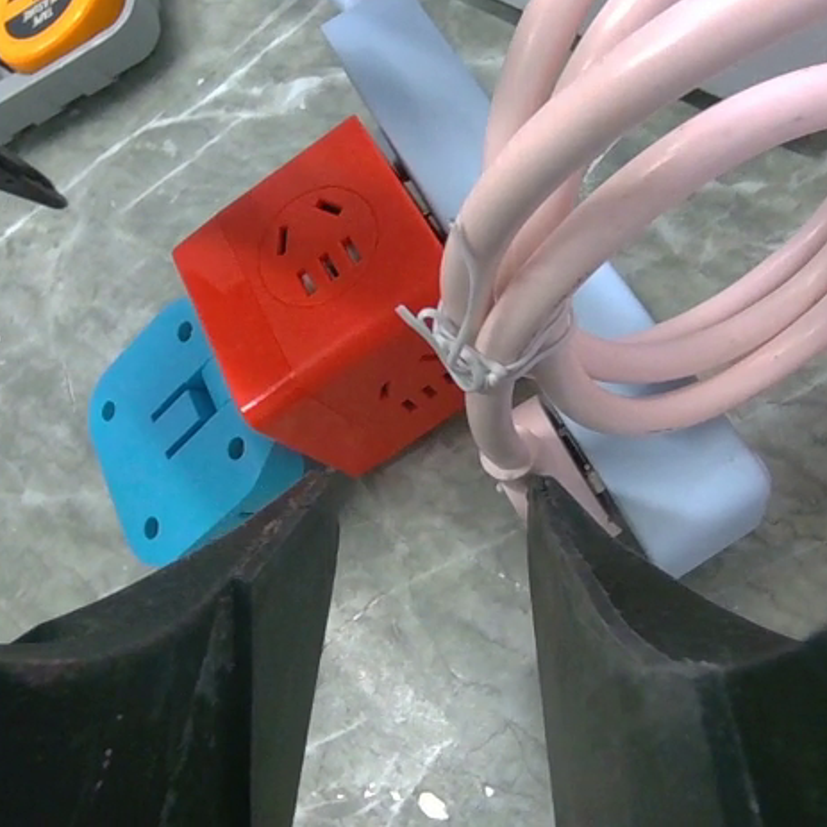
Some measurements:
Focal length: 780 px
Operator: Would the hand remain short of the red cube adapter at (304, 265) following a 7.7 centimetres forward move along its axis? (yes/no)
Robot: No.
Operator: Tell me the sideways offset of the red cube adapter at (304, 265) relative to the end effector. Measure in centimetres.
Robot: 3.0 centimetres to the left.
